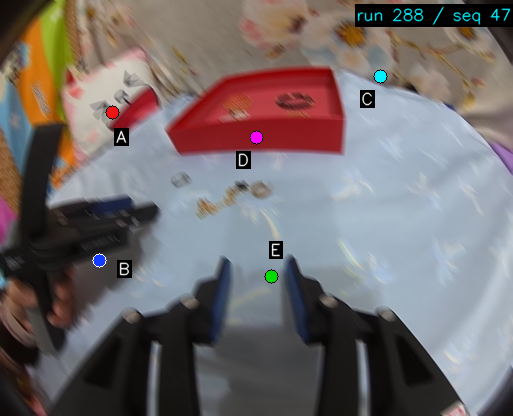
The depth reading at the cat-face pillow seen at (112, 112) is 42cm.
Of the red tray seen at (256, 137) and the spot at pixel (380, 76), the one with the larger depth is the spot at pixel (380, 76).
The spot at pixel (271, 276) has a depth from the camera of 13cm.
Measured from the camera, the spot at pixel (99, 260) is 17cm away.
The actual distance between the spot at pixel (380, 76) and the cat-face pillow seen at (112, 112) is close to 75cm.
